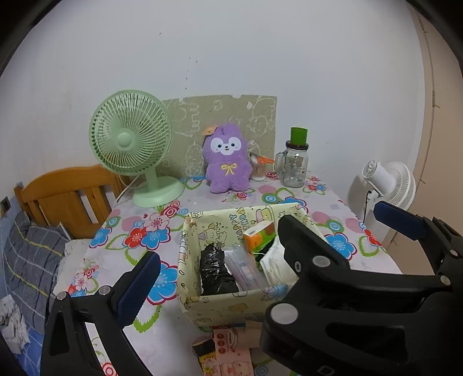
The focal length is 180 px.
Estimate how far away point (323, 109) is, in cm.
56.1
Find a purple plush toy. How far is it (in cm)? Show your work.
Location: (229, 170)
Edge pixels: (206, 161), (247, 156)
Size in pixels = √((247 - 206)² + (161 - 156)²) = 41 px
True size ≈ 12.3 cm
Depth = focal length · true size / size in pixels = 180 · 12.3 / 41 = 54.0 cm
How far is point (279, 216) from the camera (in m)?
0.304
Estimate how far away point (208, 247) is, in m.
0.286
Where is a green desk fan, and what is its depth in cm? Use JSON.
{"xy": [130, 127], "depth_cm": 31.9}
